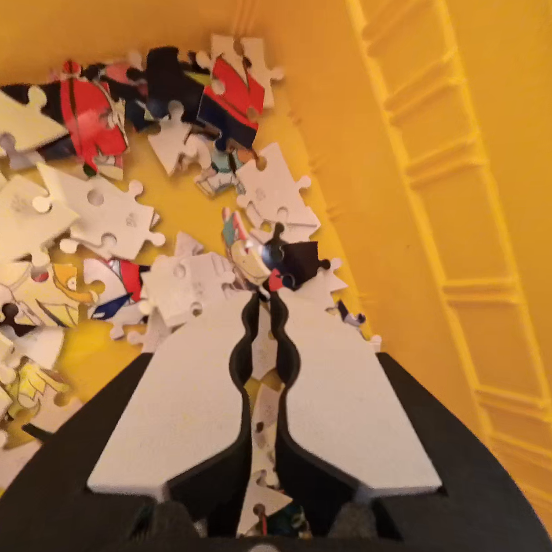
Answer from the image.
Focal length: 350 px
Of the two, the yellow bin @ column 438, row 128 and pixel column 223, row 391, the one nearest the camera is pixel column 223, row 391.
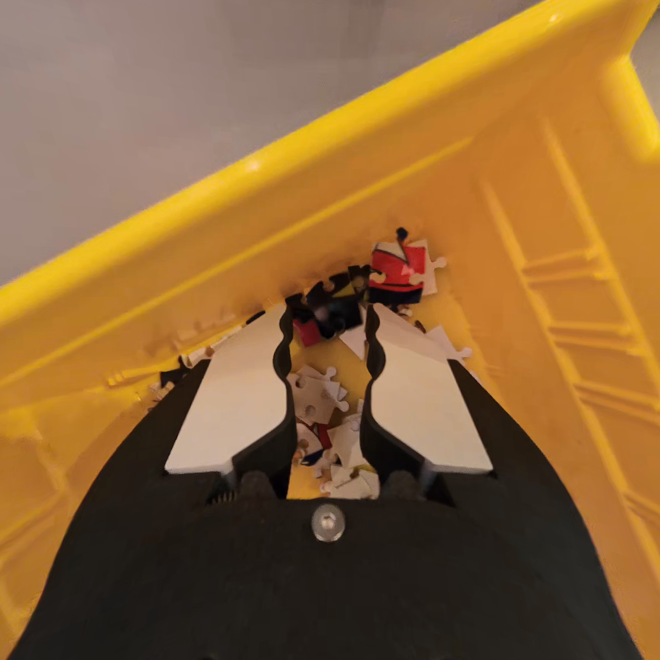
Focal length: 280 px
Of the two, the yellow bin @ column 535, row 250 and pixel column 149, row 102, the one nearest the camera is the yellow bin @ column 535, row 250.
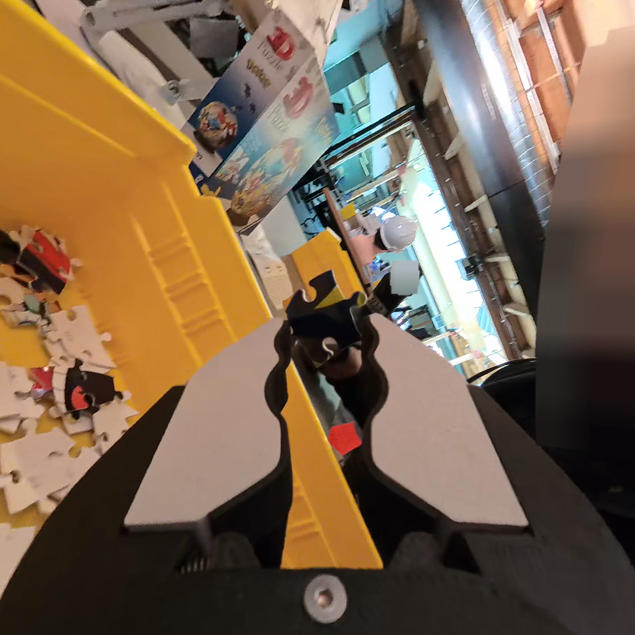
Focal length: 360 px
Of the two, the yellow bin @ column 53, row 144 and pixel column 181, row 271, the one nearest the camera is the yellow bin @ column 53, row 144.
